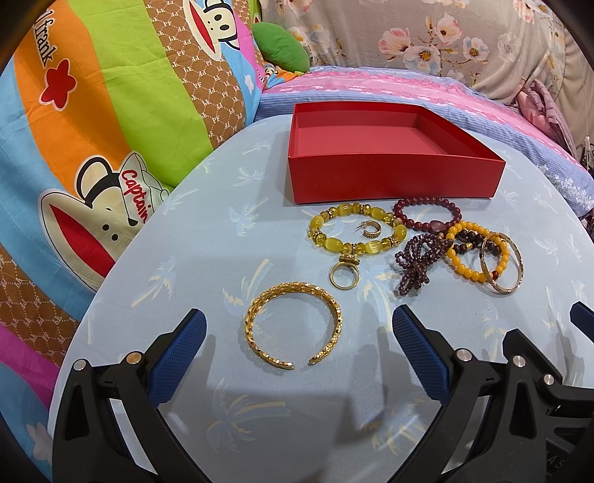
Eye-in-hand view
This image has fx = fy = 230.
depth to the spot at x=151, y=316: 5.6 inches
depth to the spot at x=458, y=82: 29.0 inches
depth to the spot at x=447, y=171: 7.0 inches
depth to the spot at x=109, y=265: 8.5 inches
